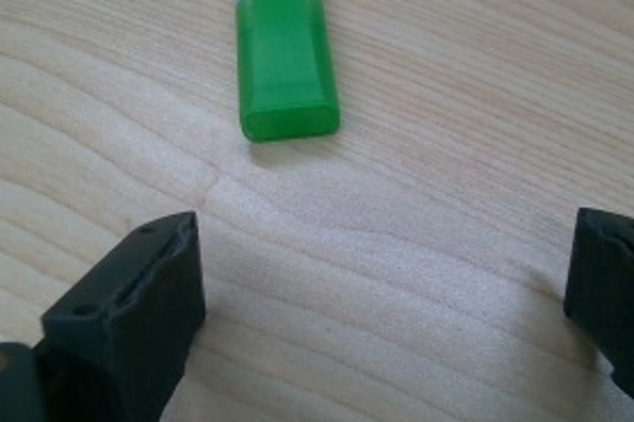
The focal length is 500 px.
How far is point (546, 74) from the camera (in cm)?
13.9
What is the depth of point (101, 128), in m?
0.130
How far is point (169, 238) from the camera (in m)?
0.079
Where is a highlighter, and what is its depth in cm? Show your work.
Pixel: (286, 67)
Opposite edges: (238, 35), (327, 33)
Size in the image = √((327 − 238)² + (35 − 33)²) = 89 px
Real size ≈ 2.3 cm
Depth = focal length × real size / size in the image = 500 × 2.3 / 89 = 12.9 cm
